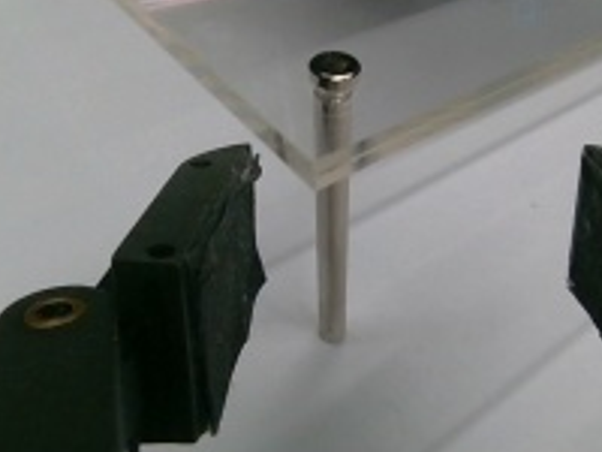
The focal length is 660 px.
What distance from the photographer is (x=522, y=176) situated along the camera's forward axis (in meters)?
0.182

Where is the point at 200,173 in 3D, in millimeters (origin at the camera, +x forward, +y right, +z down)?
(95, -14, -8)

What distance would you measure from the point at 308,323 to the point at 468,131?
0.082 meters

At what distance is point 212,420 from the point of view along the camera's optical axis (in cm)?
8.2

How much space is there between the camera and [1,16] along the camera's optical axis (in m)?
0.199

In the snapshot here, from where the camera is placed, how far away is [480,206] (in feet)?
0.571

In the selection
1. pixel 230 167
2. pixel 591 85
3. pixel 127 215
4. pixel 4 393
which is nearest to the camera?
pixel 4 393

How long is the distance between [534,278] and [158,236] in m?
0.114

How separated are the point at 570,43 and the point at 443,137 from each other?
70 mm

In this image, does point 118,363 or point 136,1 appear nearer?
point 118,363

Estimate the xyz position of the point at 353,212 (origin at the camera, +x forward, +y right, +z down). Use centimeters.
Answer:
(16.9, 1.4, -0.4)

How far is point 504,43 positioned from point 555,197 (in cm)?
7.5

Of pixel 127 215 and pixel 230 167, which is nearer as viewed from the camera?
pixel 230 167

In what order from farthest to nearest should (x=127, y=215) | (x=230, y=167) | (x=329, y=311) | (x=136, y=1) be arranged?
(x=127, y=215), (x=329, y=311), (x=136, y=1), (x=230, y=167)

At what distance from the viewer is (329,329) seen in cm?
14.3

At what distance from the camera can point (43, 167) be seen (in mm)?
168

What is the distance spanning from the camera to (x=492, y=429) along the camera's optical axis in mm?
137

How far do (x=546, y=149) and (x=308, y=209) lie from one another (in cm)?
7.8

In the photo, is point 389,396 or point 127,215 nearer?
point 389,396

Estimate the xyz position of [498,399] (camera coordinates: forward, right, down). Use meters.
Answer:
(0.142, 0.044, 0.038)

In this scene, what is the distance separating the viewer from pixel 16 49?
0.192 meters

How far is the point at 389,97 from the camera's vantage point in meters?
0.105

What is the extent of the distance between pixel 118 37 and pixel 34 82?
2.9 centimetres
